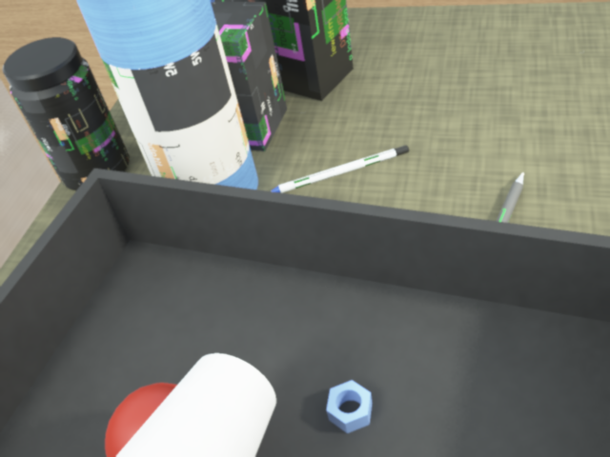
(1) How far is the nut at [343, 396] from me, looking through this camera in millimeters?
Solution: about 409 millimeters
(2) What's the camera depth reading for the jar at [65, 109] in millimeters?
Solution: about 535 millimeters
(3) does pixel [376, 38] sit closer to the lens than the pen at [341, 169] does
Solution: nope
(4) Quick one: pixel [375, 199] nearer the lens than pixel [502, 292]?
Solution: nope
